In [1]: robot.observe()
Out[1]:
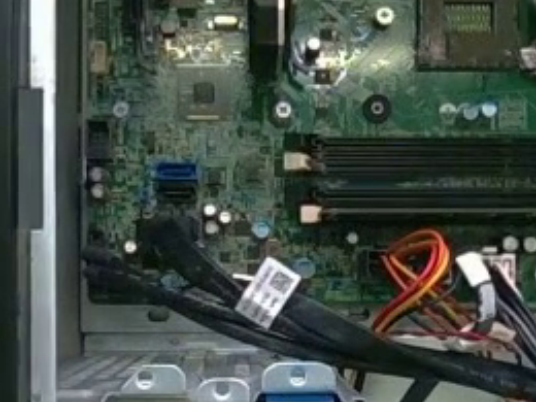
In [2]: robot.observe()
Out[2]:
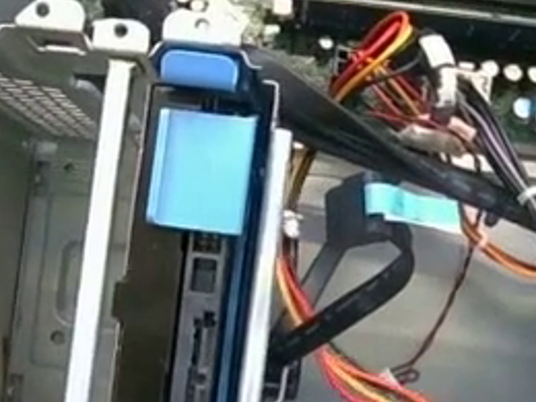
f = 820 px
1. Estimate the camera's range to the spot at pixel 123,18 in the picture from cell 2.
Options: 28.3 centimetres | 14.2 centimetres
28.3 centimetres
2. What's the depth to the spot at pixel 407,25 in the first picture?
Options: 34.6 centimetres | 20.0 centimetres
34.6 centimetres
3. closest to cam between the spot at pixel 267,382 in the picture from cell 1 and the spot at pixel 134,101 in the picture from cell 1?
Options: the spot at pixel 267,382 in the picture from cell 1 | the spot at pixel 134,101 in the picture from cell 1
the spot at pixel 267,382 in the picture from cell 1
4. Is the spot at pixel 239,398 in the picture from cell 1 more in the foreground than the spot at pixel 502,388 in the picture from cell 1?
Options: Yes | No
Yes
